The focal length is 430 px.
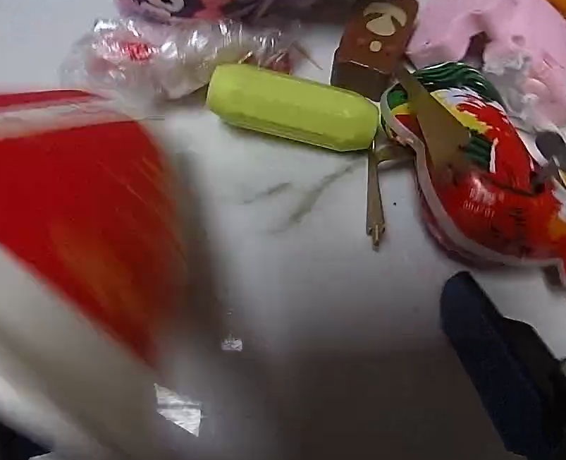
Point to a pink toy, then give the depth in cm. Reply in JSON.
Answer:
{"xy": [511, 34], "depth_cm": 12.0}

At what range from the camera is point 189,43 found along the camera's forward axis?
0.116 m

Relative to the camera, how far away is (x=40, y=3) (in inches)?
6.49

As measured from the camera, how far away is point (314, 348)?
0.373ft

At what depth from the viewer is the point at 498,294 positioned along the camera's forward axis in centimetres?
11.8

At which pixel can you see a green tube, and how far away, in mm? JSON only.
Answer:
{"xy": [292, 108], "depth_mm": 118}

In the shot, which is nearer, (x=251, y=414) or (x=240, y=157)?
(x=251, y=414)

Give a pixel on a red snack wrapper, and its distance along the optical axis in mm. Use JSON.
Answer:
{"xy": [497, 175], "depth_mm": 96}

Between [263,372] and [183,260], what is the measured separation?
0.039 m

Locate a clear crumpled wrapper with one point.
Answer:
(165,55)

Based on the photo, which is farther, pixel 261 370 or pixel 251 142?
pixel 251 142

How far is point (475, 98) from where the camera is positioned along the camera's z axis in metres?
0.107

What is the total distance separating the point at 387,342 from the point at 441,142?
55 mm

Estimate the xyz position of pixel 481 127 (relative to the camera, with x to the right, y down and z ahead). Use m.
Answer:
(0.051, -0.025, 0.100)

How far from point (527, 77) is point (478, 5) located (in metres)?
0.030

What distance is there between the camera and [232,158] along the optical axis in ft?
0.439

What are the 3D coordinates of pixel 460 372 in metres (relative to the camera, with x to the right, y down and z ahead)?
(0.049, 0.041, 0.110)

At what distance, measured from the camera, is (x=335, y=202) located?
0.422 feet

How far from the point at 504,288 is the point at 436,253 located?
2.5 centimetres

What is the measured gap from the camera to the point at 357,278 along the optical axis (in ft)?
0.395
